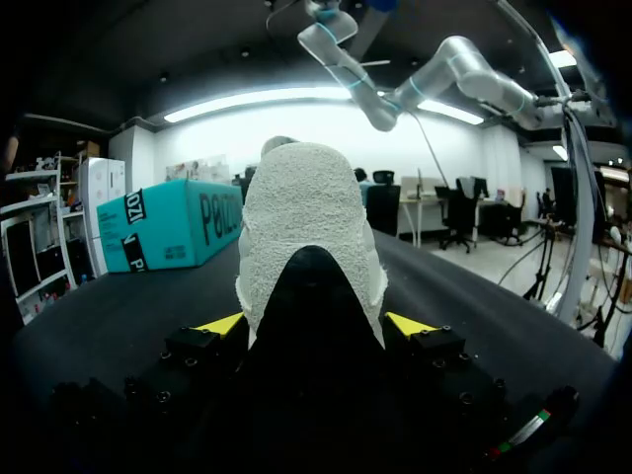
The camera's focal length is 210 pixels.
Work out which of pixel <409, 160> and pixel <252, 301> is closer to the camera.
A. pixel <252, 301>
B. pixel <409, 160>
A
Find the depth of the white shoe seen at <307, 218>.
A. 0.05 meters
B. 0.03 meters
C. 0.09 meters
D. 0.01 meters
C
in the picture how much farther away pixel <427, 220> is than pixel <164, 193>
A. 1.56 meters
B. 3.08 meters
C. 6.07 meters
B
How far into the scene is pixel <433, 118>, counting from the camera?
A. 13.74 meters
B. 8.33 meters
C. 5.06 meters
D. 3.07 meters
D
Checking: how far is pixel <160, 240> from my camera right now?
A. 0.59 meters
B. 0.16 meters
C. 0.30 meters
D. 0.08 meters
C
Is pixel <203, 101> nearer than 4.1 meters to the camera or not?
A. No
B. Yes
B
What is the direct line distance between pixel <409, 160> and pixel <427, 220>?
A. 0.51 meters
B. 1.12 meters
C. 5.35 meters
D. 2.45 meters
B
